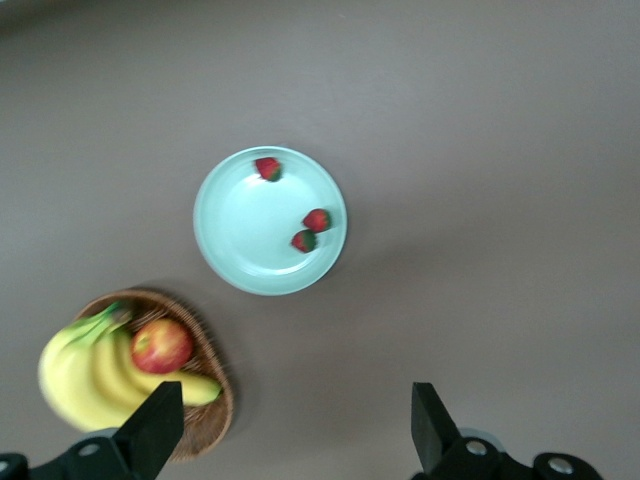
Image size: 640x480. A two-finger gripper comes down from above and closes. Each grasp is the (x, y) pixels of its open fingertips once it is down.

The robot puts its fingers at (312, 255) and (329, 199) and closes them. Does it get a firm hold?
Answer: No

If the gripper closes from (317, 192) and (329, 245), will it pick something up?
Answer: No

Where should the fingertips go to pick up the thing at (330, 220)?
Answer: [[284, 232], [331, 273]]

